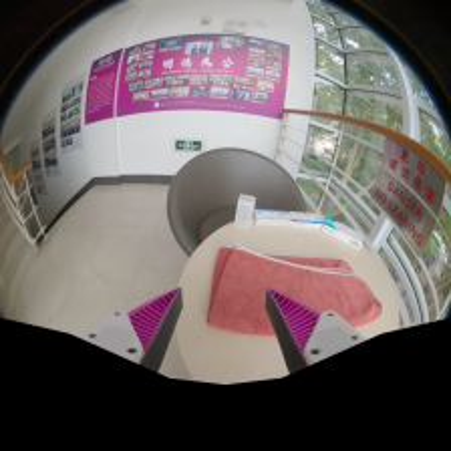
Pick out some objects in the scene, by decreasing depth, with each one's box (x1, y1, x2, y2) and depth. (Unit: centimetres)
1. green exit sign: [175, 141, 201, 151]; 203.8 cm
2. gray chair: [167, 149, 306, 256]; 100.6 cm
3. small white box: [290, 211, 322, 230]; 50.8 cm
4. small white box: [256, 209, 290, 226]; 49.4 cm
5. long white box: [256, 209, 322, 228]; 49.4 cm
6. small white box: [322, 217, 362, 248]; 48.9 cm
7. small white box: [236, 195, 256, 228]; 45.1 cm
8. red towel: [207, 248, 383, 336]; 30.3 cm

